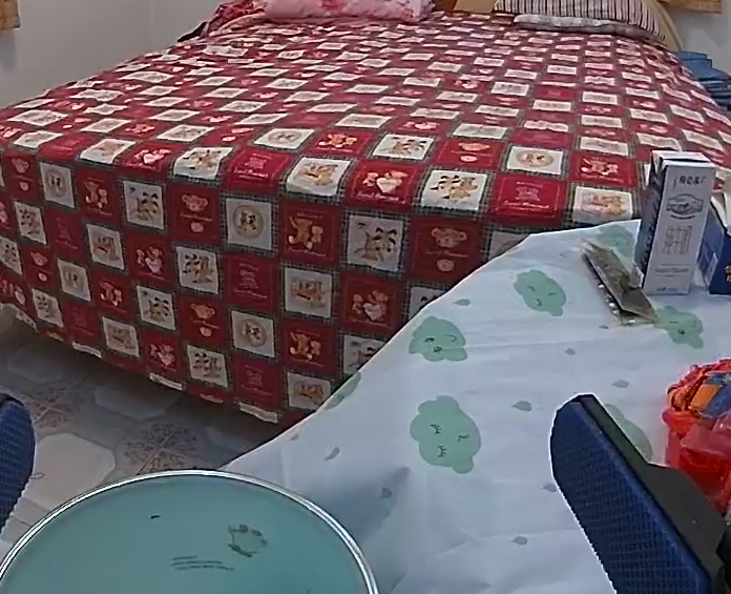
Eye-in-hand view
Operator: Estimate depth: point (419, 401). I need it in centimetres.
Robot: ~45.7 centimetres
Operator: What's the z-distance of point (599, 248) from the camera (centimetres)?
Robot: ~62.8 centimetres
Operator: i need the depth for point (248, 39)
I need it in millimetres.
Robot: ~2006 millimetres
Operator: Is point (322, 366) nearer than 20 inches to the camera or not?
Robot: no
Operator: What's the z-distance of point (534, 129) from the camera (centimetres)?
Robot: ~101.5 centimetres
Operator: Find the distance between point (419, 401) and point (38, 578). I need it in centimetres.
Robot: ~28.5 centimetres
